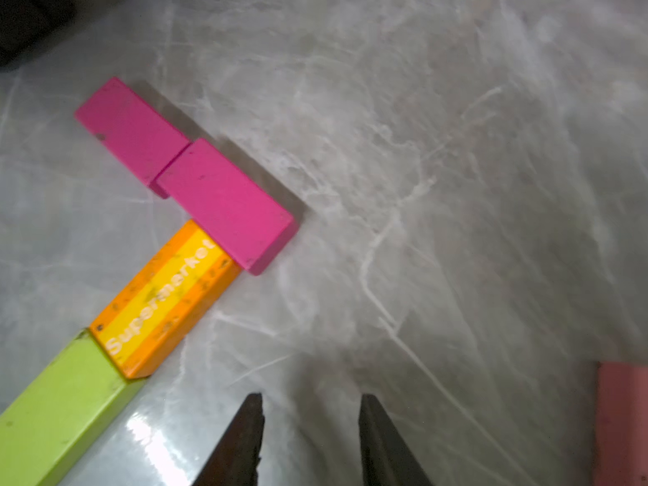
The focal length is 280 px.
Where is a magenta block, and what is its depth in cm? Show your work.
Pixel: (116, 115)
Opposite edges: (117, 158), (157, 113)
Span in the image = sqrt((157 - 117)**2 + (158 - 113)**2) = 60 px
Real span ~ 2.8 cm
Distance from the camera = focal length * real span / span in the image = 280 * 2.8 / 60 = 13.1 cm
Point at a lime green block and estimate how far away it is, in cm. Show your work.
Pixel: (50, 425)
Opposite edges: (16, 398), (79, 457)
Span in the image = sqrt((79 - 16)**2 + (457 - 398)**2) = 86 px
Real span ~ 3.2 cm
Distance from the camera = focal length * real span / span in the image = 280 * 3.2 / 86 = 10.4 cm
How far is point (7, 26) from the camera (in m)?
0.156
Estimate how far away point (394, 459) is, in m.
0.067
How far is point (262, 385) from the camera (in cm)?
11.7
